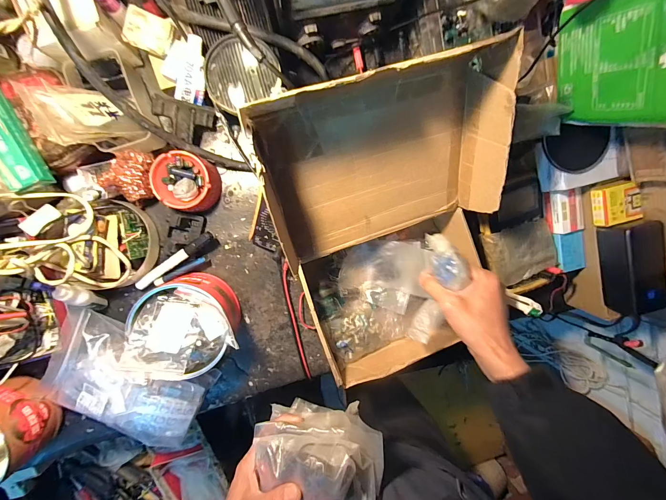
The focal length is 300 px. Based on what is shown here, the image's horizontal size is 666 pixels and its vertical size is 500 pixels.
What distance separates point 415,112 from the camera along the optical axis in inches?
13.15

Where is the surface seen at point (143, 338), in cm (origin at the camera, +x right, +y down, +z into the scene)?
(-23.8, 11.0, 37.6)

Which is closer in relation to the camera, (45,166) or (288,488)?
(288,488)

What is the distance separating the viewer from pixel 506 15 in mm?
351

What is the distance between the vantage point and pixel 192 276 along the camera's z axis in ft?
1.449

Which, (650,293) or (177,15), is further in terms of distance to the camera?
(650,293)

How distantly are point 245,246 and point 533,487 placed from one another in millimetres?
466

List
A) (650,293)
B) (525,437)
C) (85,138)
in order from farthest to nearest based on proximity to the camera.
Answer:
(650,293) → (85,138) → (525,437)

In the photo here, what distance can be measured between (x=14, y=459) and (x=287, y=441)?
15.37 inches

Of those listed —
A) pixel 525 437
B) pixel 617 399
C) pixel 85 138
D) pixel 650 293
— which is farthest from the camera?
pixel 617 399

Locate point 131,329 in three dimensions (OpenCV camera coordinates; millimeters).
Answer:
(-254, 100, 377)

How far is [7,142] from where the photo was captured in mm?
351

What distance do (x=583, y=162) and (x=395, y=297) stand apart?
0.328 meters

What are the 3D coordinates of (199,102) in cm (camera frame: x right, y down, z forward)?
(-18.5, -20.5, 41.5)

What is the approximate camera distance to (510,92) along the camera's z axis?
285 millimetres

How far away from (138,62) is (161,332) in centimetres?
37.5

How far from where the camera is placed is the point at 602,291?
0.465 m

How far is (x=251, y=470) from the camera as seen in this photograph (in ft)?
1.181

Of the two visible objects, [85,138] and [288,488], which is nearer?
[288,488]

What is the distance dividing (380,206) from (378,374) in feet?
0.790

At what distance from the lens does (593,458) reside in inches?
10.97

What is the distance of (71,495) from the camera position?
0.660 meters

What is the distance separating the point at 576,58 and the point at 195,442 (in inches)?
34.56
